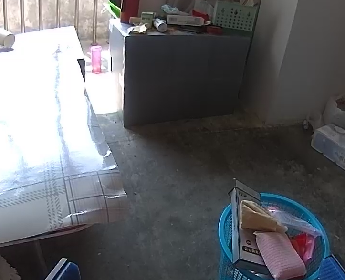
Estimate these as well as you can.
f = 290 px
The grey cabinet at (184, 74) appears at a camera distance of 121.2 cm.
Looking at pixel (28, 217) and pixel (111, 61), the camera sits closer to pixel (28, 217).
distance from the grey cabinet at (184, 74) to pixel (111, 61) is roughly 37.9 cm
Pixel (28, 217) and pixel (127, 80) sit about 95.7 cm from each other.
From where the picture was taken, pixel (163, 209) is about 89.3 cm away.
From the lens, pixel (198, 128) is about 131.1 cm away.
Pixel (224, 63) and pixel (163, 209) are 70.3 cm apart.
